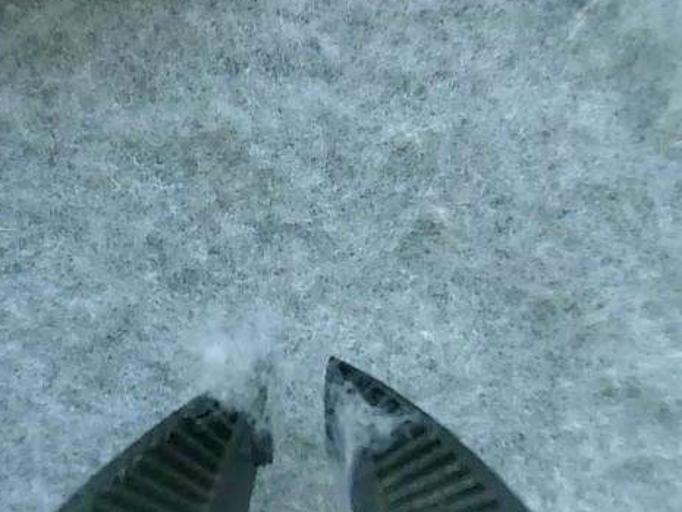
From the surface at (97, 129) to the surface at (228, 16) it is 3.7 cm.
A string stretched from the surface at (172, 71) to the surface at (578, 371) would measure 10.4 cm.
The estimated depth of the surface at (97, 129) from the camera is 13.8 cm.
